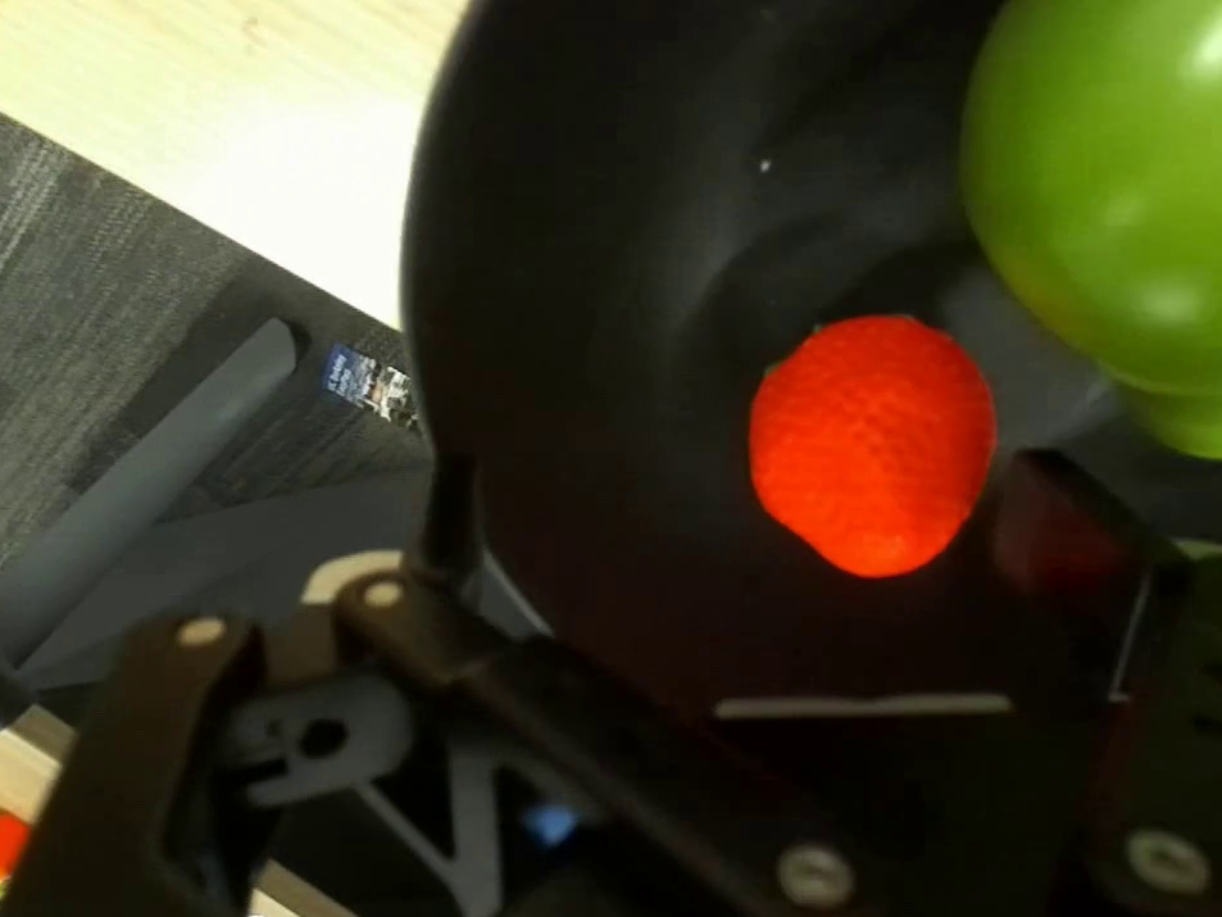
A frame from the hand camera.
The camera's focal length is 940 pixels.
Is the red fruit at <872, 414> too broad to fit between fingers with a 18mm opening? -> Yes
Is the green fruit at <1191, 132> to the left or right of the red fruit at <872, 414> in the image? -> right
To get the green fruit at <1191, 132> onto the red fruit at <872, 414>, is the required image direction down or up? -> down
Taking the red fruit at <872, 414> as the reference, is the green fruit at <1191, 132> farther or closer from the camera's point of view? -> closer
